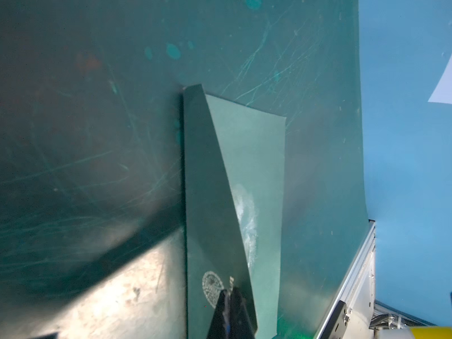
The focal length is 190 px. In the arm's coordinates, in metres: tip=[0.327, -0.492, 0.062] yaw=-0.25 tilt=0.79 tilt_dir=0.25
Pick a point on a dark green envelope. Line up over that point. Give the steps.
Dark green envelope: at (234, 137)
Going straight down, the gripper lands at: (203, 266)
Offset right in the image ~ 0.042 m
Offset up in the image ~ 0.075 m
Image right, in the arm's axes = (cos(yaw), sin(yaw)) = (cos(-0.25), sin(-0.25)) = (0.969, -0.247)
Image up, in the arm's axes = (-sin(yaw), cos(yaw)) = (0.247, 0.969)
Move = offset right * image right + offset up * image up = 0.042 * (0.969, -0.247) + 0.075 * (0.247, 0.969) = (0.059, 0.062) m
New position = tip + move = (0.327, -0.492) + (0.059, 0.062) = (0.386, -0.430) m
Length of the move = sqrt(0.059**2 + 0.062**2) = 0.086 m
Lined up to begin with (within 0.02 m)? 0.086 >= 0.02, so no
